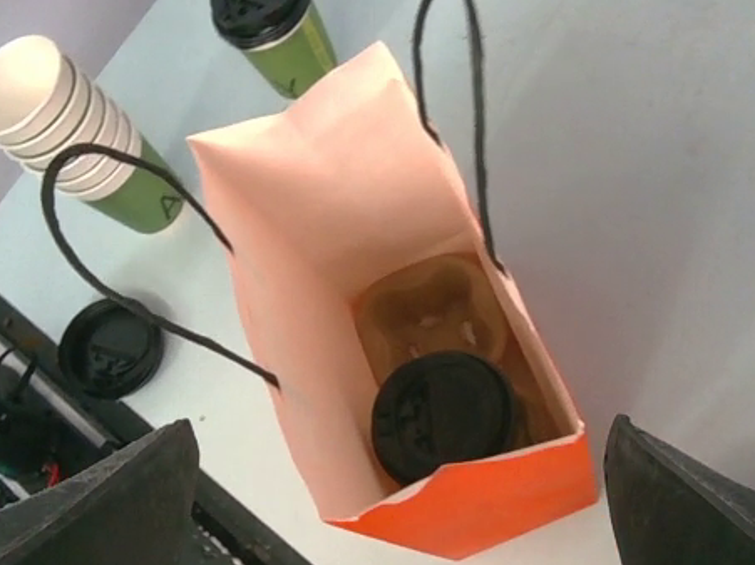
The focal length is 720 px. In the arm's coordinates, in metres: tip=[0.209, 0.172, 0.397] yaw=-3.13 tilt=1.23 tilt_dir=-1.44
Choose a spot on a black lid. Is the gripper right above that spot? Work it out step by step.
Black lid: pixel (446, 405)
Where the gripper would land: (569, 546)
Offset right in the image: about -0.053 m
Offset up in the image: about 0.073 m
Image right, in the arm's axes = (cos(yaw), sin(yaw)) = (cos(-3.13), sin(-3.13)) = (-1.000, -0.012)
Image up, in the arm's axes = (-sin(yaw), cos(yaw)) = (0.012, -1.000)
Move = offset right * image right + offset up * image up = -0.053 * (-1.000, -0.012) + 0.073 * (0.012, -1.000) = (0.054, -0.072) m
New position = tip + move = (0.209, 0.172) + (0.054, -0.072) = (0.263, 0.100) m
Distance to move = sqrt(0.054^2 + (-0.072)^2) = 0.090 m
Lined up (within 0.02 m)? 0.090 >= 0.02, so no
